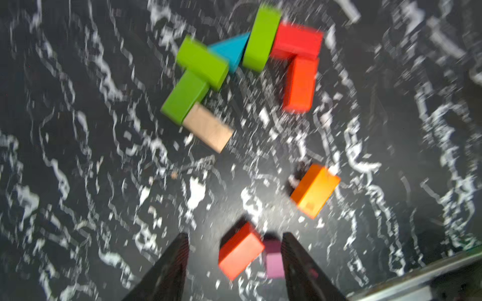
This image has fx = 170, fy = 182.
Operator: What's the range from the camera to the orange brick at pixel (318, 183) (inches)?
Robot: 8.5 in
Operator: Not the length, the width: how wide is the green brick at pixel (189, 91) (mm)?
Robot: 30 mm
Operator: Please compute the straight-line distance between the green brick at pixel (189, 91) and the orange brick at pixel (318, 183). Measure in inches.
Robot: 7.7 in
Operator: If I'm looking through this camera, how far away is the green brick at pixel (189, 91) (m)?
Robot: 0.208 m
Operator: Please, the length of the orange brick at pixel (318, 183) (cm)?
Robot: 5.9 cm
